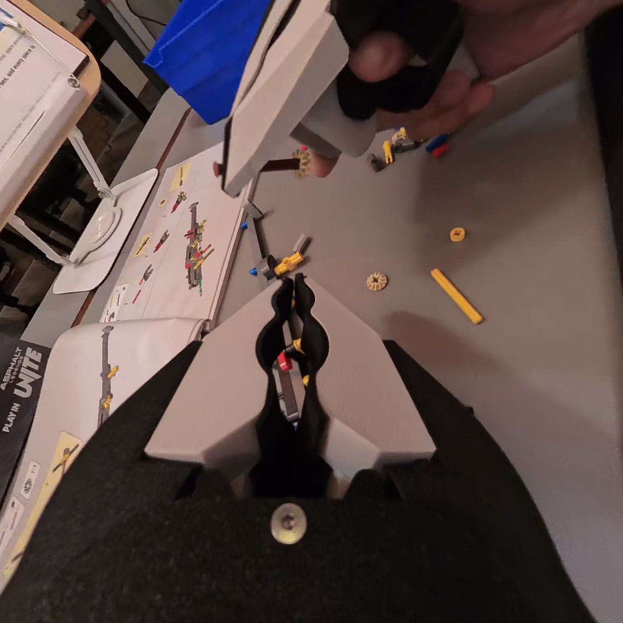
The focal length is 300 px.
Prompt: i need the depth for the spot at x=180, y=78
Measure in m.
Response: 0.385 metres

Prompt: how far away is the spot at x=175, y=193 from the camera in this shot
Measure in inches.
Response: 15.6 inches

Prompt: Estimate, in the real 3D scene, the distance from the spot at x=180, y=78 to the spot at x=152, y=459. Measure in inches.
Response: 19.1 inches

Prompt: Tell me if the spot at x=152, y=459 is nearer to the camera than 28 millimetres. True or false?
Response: false

